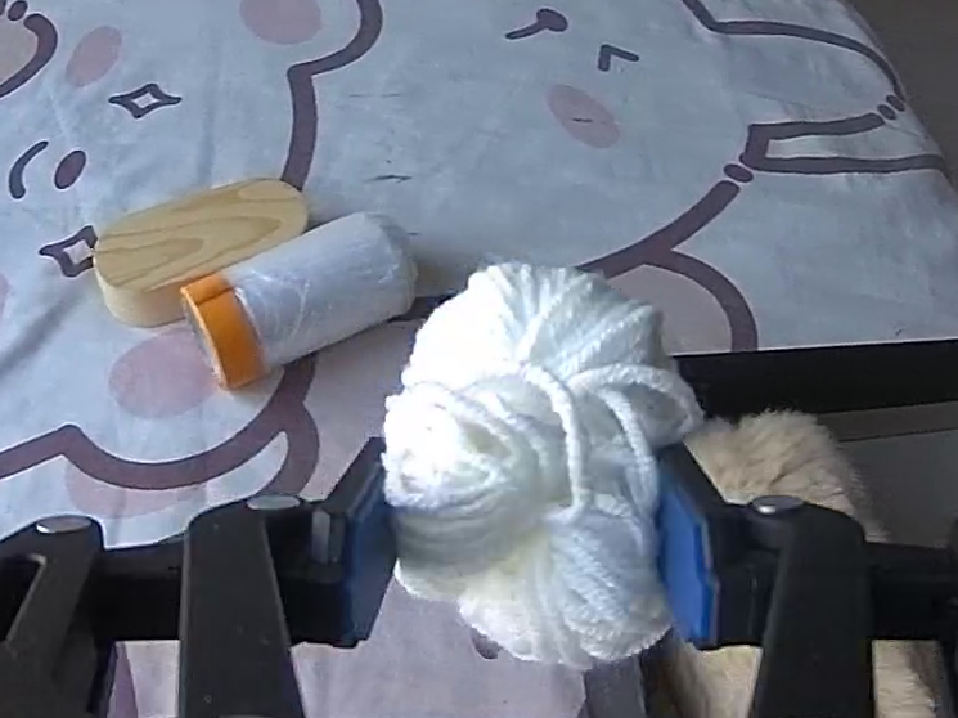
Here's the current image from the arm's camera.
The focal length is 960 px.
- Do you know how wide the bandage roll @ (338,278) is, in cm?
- 4.1 centimetres.
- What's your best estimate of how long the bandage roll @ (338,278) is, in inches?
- 3.3 inches.
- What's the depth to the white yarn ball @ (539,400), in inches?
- 5.4 inches.
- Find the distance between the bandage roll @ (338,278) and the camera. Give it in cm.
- 35.4 centimetres.
